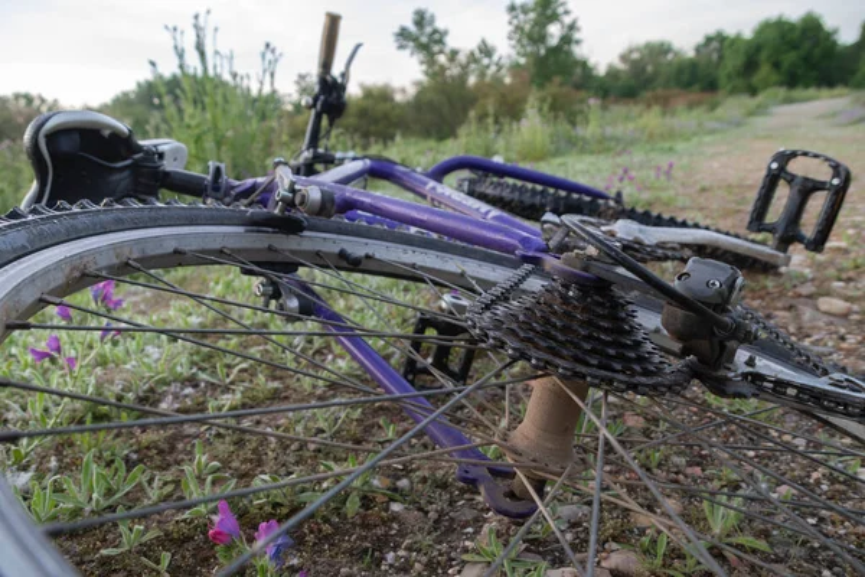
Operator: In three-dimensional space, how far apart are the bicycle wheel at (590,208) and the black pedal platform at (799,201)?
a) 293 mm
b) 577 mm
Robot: a
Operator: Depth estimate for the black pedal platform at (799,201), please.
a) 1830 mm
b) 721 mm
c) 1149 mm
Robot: b
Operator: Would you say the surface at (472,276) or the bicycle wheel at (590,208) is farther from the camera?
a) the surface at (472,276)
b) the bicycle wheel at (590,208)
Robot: b
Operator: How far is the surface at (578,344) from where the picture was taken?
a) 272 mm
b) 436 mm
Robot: b
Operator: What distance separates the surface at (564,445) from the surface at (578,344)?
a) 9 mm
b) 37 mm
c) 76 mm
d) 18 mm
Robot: c
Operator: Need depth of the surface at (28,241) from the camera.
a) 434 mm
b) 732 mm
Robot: a
